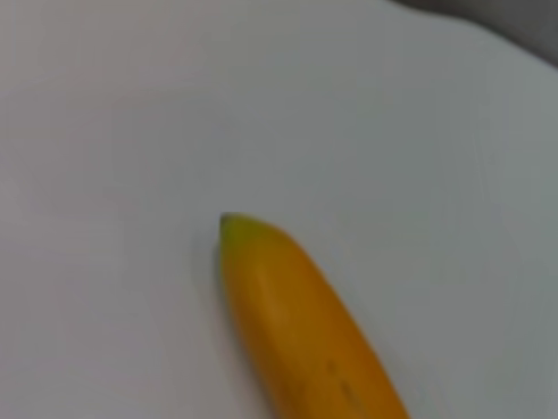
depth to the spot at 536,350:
11.3 inches
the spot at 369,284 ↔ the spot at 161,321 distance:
3.4 inches
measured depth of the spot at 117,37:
12.8 inches
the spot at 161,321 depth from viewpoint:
9.6 inches
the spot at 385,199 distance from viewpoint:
12.3 inches
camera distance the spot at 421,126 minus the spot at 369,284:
3.0 inches
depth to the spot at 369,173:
12.7 inches
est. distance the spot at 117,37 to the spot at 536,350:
9.2 inches
